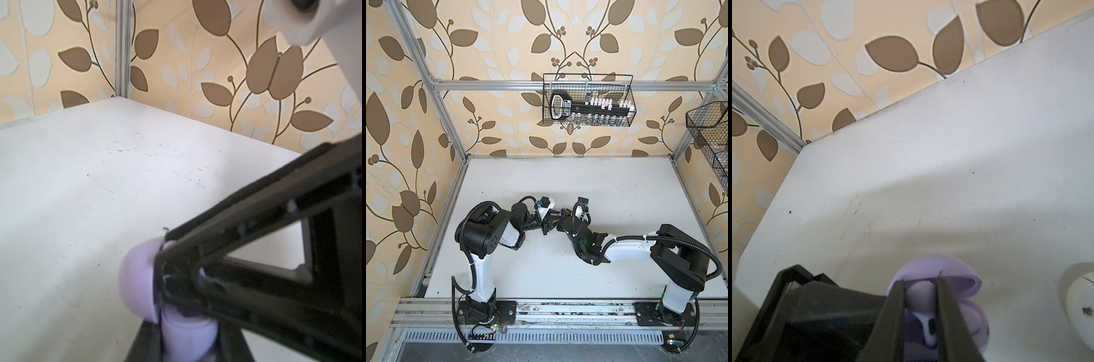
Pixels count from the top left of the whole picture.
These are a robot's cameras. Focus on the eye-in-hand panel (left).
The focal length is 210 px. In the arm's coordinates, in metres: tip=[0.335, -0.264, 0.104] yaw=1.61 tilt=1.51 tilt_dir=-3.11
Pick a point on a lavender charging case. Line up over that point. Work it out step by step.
Lavender charging case: at (183, 339)
Spot straight below the gripper: (189, 309)
Gap right in the image ≈ -0.005 m
Gap up in the image ≈ -0.020 m
Image right, in the arm's axes = (cos(yaw), sin(yaw)) = (cos(1.61), sin(1.61)) = (-0.039, 0.999)
Image up, in the arm's axes = (-sin(yaw), cos(yaw)) = (-0.999, -0.039)
Move = gap right × image right + gap up × image up = -0.005 × (-0.039, 0.999) + (-0.020) × (-0.999, -0.039) = (0.020, -0.004) m
Target = tip + move = (0.335, -0.264) + (0.020, -0.004) = (0.355, -0.268) m
Length of the move = √(0.020² + (-0.004)²) = 0.02040 m
Already lined up (within 0.02 m)? 0.02040 ≥ 0.02, so no
